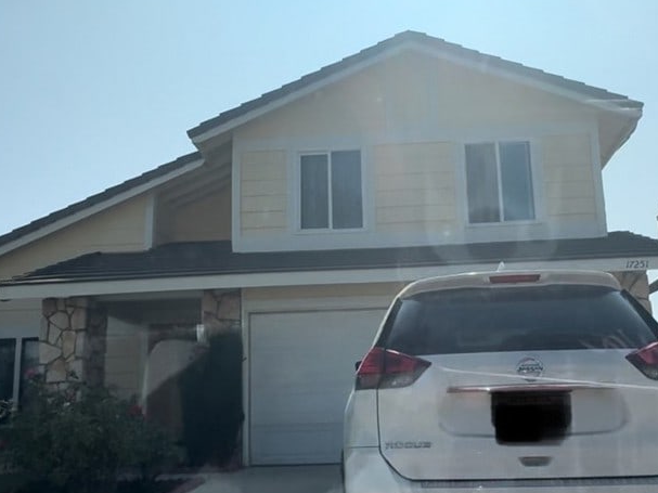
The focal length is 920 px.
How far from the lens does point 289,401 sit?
12716 millimetres

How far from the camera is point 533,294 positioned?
486cm

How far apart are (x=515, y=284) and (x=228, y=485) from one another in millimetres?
6513

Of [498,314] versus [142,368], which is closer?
[498,314]

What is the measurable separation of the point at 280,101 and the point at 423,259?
3.33 meters

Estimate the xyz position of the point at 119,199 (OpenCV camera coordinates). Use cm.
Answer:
(-341, -76, 1506)

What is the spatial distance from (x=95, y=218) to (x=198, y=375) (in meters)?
4.32

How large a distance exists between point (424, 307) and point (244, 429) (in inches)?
321

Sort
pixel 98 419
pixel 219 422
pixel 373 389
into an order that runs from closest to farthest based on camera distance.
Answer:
pixel 373 389 < pixel 98 419 < pixel 219 422

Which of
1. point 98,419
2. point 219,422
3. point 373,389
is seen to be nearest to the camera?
point 373,389

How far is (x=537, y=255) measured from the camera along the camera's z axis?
12066 millimetres

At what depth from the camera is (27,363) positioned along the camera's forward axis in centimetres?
1539

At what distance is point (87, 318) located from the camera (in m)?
13.3

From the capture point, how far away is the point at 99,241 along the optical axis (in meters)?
15.4

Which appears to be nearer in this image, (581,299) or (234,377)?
(581,299)

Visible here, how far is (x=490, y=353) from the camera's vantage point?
4.51 m

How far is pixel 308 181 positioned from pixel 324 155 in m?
0.47

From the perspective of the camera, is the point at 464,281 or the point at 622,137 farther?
the point at 622,137

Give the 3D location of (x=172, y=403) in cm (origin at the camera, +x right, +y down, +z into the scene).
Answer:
(-223, 224, 1323)

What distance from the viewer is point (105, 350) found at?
47.4ft

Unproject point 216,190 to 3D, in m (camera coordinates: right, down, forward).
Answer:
(-1.98, -0.99, 16.18)

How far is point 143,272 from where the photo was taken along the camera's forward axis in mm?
12393

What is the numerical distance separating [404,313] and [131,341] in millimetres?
10670
